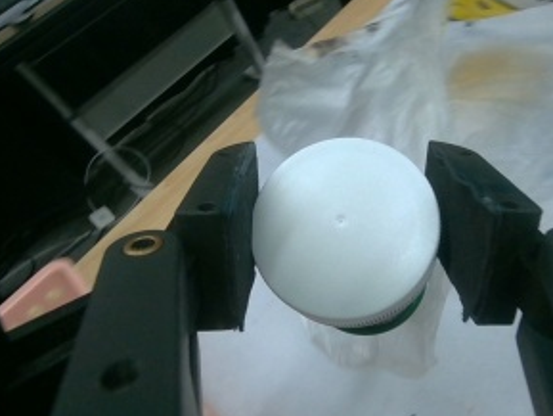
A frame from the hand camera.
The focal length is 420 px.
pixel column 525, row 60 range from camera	334 mm
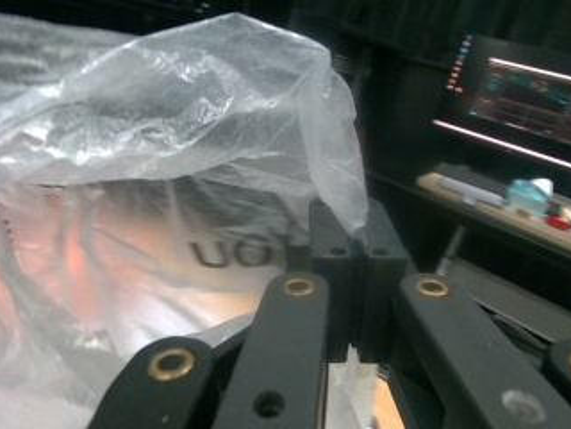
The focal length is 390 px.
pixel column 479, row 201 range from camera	1141 mm
